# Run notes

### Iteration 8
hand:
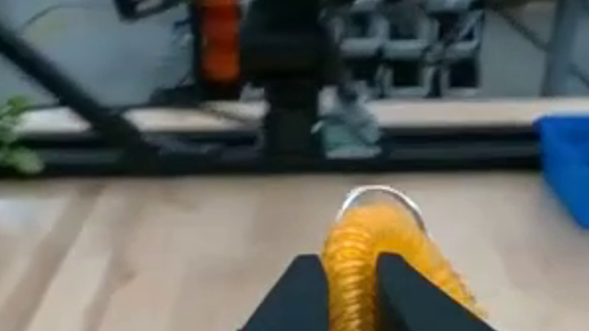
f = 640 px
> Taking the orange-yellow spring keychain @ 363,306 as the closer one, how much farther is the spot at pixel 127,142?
The depth gap between the orange-yellow spring keychain @ 363,306 and the farther spot at pixel 127,142 is 49 cm.
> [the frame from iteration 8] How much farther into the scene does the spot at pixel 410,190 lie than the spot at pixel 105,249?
Subtracting the depth of the spot at pixel 105,249 from that of the spot at pixel 410,190 gives 8 cm.

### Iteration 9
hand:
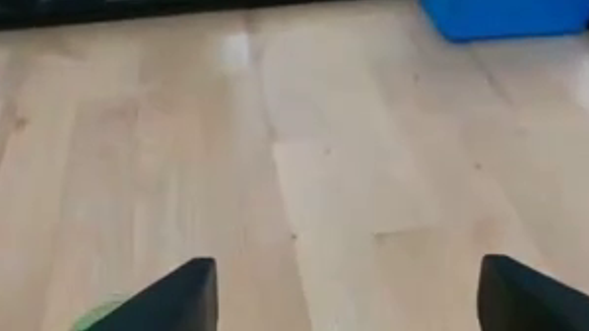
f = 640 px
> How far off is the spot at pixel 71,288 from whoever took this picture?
Looking through the camera, the spot at pixel 71,288 is about 35 cm away.
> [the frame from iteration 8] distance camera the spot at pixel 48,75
The scene depth at the spot at pixel 48,75 is 56 cm.

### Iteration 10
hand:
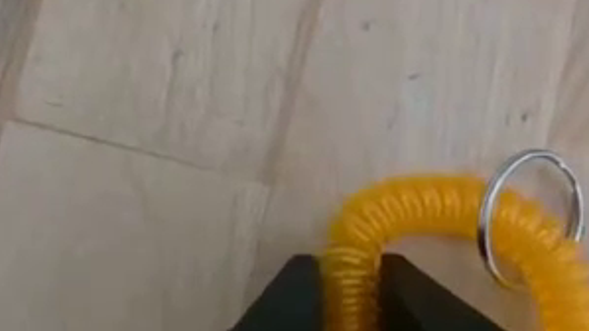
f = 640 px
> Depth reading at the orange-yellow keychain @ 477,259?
The orange-yellow keychain @ 477,259 appears at a camera distance of 11 cm.
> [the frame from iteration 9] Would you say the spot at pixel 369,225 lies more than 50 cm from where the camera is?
No.

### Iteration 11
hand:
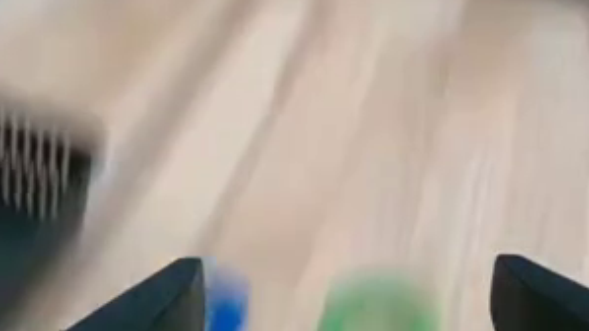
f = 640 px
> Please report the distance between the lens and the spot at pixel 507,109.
The z-distance from the camera to the spot at pixel 507,109 is 41 cm.
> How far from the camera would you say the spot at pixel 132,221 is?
By my estimate, the spot at pixel 132,221 is 32 cm from the camera.
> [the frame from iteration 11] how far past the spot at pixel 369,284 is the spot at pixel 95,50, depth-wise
Along the depth axis, the spot at pixel 95,50 lies beyond the spot at pixel 369,284 by 9 cm.
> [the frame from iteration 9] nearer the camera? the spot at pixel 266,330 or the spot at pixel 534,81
Of the spot at pixel 266,330 and the spot at pixel 534,81, the one in front from the camera's view is the spot at pixel 266,330.

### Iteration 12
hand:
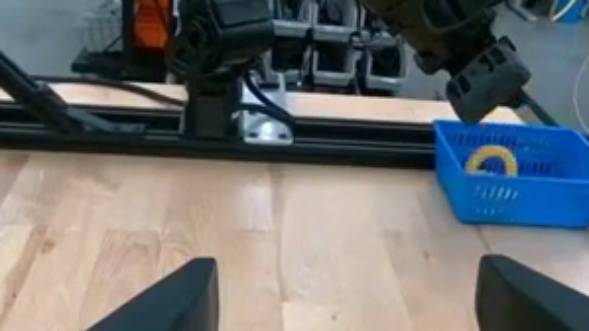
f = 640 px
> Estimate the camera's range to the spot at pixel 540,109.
The spot at pixel 540,109 sits 296 cm from the camera.
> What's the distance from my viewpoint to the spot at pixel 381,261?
Looking through the camera, the spot at pixel 381,261 is about 52 cm away.
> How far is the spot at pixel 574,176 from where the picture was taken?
The spot at pixel 574,176 appears at a camera distance of 62 cm.
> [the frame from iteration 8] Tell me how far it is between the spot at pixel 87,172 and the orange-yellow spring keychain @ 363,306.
The spot at pixel 87,172 and the orange-yellow spring keychain @ 363,306 are 54 cm apart.

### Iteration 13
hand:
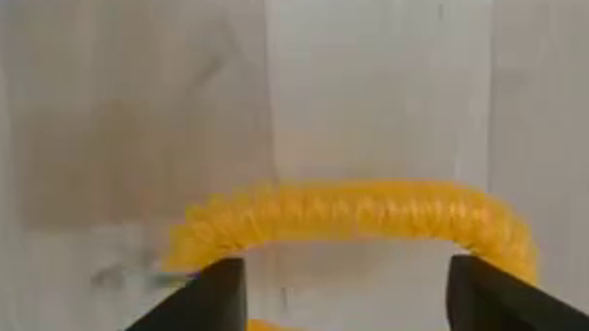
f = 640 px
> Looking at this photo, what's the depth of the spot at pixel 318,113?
By my estimate, the spot at pixel 318,113 is 13 cm from the camera.
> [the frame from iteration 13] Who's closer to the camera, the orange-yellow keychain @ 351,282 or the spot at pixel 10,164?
In the depth comparison of the orange-yellow keychain @ 351,282 and the spot at pixel 10,164, the closer one is the spot at pixel 10,164.
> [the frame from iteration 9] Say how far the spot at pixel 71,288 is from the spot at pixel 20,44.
The spot at pixel 71,288 and the spot at pixel 20,44 are 30 cm apart.
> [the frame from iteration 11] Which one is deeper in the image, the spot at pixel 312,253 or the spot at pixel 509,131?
Given the spot at pixel 509,131 and the spot at pixel 312,253, the farther one from the lens is the spot at pixel 509,131.
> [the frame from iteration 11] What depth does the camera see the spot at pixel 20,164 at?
The estimated depth of the spot at pixel 20,164 from the camera is 30 cm.
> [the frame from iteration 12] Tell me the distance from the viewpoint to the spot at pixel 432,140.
The z-distance from the camera to the spot at pixel 432,140 is 69 cm.
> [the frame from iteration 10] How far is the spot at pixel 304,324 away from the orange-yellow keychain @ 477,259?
Straight-line distance, the spot at pixel 304,324 to the orange-yellow keychain @ 477,259: 5 cm.
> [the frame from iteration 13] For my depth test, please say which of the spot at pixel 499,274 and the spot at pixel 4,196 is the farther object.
Of the spot at pixel 499,274 and the spot at pixel 4,196, the more distant from the viewpoint is the spot at pixel 4,196.
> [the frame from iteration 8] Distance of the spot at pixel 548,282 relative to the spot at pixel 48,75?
Measured in 3D, the distance from the spot at pixel 48,75 to the spot at pixel 548,282 is 44 cm.
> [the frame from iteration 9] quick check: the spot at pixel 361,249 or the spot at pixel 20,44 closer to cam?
Of the spot at pixel 361,249 and the spot at pixel 20,44, the shallower in depth is the spot at pixel 361,249.
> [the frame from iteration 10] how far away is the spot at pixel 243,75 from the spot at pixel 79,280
The estimated distance from the spot at pixel 243,75 to the spot at pixel 79,280 is 5 cm.
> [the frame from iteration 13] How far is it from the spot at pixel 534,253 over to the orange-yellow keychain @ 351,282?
The distance separating the spot at pixel 534,253 and the orange-yellow keychain @ 351,282 is roughly 4 cm.
